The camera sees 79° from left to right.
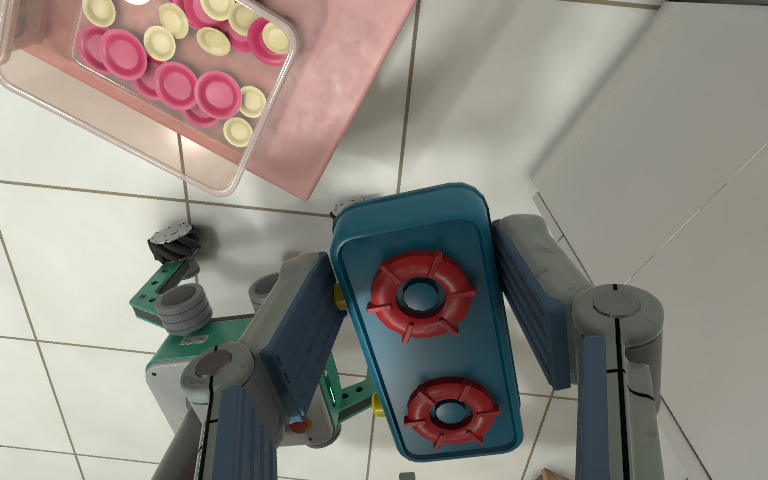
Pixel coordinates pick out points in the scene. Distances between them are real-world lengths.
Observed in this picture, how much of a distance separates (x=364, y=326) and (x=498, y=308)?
0.122 ft

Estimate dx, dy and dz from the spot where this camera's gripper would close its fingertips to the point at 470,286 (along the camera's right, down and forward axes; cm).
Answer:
(1.4, -0.1, -0.5)

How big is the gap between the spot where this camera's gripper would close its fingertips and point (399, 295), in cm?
0.4

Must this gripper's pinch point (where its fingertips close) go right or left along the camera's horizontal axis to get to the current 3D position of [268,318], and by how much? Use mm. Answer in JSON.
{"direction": "left", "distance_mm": 35}

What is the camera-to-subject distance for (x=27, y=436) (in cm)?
157.3

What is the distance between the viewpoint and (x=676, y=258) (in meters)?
0.546

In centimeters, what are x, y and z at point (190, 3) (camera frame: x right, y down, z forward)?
(-26.9, -32.9, 65.3)

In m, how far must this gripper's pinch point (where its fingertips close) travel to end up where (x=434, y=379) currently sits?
0.032

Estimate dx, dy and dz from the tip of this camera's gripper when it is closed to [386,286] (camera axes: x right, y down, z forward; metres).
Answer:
(-0.008, -0.001, -0.005)

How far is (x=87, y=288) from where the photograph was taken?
126.5 centimetres

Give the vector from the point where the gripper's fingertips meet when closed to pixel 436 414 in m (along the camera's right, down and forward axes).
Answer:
(0.008, 0.041, 0.018)

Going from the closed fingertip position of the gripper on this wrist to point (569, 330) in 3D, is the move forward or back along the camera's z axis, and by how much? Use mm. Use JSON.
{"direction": "back", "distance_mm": 33}

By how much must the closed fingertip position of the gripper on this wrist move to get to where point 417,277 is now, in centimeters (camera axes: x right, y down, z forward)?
(0.1, -0.3, -0.3)

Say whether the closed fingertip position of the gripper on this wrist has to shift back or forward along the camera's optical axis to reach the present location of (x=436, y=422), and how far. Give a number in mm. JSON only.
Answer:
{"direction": "forward", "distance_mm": 21}

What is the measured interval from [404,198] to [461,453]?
88 millimetres

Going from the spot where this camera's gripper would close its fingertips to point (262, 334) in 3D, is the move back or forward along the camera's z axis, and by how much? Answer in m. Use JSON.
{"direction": "back", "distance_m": 0.023}

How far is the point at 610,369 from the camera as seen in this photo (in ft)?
0.240

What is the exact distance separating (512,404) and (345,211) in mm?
76

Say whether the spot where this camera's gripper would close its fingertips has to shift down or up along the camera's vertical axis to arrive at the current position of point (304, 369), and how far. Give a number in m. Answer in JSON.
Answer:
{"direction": "down", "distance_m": 0.017}

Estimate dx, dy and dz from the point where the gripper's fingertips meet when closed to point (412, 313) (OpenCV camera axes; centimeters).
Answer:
(0.0, 0.7, 0.2)
